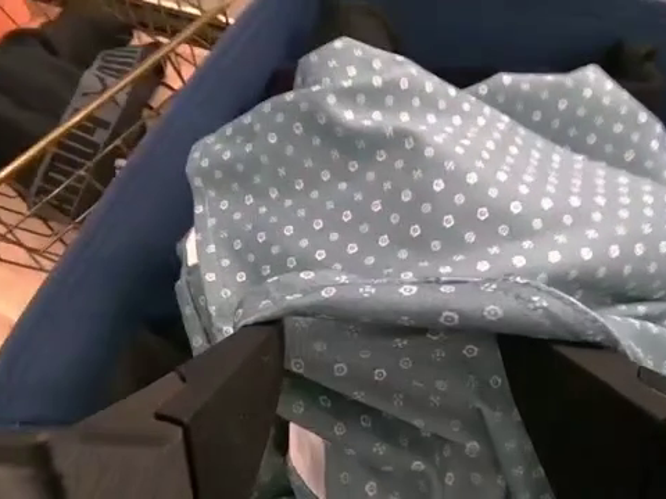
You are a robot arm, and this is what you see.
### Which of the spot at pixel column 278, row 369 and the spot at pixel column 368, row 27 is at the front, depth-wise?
spot at pixel column 278, row 369

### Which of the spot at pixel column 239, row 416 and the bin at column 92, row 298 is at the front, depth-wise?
spot at pixel column 239, row 416

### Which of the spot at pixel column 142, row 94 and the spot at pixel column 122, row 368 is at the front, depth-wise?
spot at pixel column 122, row 368

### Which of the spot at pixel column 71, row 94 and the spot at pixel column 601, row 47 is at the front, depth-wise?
spot at pixel column 601, row 47

